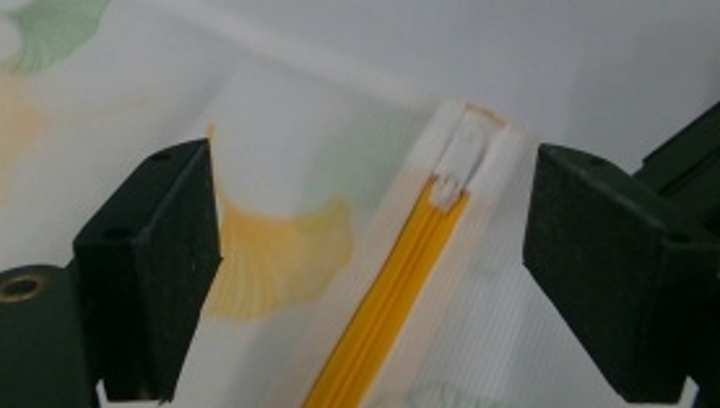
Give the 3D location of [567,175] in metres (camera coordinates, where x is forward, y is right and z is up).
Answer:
(0.096, 0.035, 0.005)

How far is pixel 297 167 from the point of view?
0.161 meters

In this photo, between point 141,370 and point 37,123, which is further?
point 37,123

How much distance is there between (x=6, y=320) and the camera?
64 mm

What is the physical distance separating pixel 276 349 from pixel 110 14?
0.423 ft

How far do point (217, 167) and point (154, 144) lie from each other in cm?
2.0

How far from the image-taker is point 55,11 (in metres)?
0.185

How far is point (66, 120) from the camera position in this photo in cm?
16.3

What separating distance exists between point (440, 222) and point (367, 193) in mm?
21

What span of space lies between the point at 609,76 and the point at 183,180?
0.152m

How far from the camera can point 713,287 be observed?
7.5 centimetres

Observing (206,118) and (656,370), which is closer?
(656,370)

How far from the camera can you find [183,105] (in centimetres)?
16.9

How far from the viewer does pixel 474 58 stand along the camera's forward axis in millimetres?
187

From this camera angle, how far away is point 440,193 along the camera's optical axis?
158 millimetres

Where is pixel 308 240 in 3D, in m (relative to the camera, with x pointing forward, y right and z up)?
(0.149, -0.014, -0.010)

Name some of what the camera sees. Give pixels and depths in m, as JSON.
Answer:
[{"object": "orange zipper", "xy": [365, 341], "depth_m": 0.136}, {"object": "white slider", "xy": [461, 165], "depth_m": 0.162}]

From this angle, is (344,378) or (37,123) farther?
(37,123)
